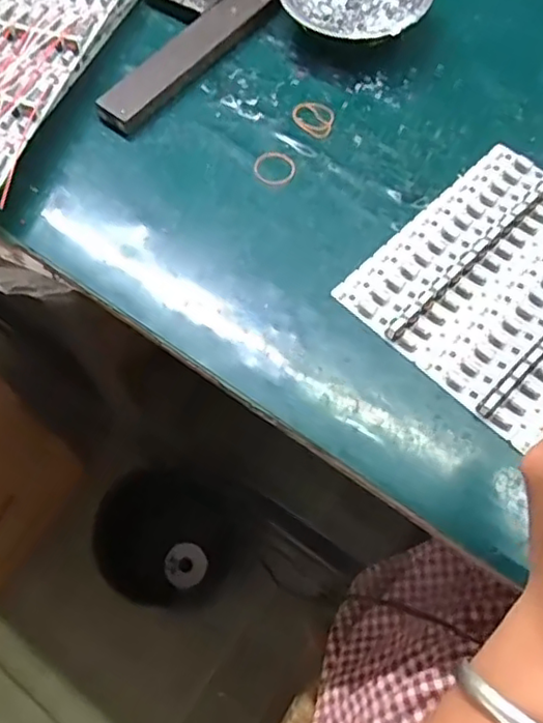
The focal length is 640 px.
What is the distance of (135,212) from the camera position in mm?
485

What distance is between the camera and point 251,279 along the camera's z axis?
0.456 meters

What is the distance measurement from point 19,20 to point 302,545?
2.600 feet

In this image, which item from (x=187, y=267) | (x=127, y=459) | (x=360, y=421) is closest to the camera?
(x=360, y=421)

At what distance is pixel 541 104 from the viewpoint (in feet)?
1.722

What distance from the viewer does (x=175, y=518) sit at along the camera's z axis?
982 millimetres

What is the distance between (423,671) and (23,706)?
785mm

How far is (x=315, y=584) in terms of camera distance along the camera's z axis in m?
1.012

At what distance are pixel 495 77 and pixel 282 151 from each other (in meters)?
0.189

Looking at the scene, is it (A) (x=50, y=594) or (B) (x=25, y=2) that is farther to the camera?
(A) (x=50, y=594)

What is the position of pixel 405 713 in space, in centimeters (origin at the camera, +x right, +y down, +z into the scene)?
(9.1, 24.2, 45.1)

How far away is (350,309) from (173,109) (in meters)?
0.233

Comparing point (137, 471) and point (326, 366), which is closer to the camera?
point (326, 366)

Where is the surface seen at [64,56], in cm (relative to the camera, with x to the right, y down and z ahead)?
(-16.6, -24.5, 50.4)

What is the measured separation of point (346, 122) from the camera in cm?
52.1

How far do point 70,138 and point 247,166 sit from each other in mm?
147

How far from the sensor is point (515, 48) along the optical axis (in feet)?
1.820

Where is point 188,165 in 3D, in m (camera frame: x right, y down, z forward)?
(-0.066, -0.154, 0.498)

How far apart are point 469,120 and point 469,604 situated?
0.378 m

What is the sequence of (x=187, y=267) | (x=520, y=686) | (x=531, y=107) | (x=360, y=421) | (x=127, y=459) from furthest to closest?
(x=127, y=459)
(x=531, y=107)
(x=187, y=267)
(x=360, y=421)
(x=520, y=686)

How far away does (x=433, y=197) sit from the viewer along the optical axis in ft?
1.600

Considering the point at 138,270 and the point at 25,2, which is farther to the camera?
the point at 25,2

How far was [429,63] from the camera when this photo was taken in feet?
1.797
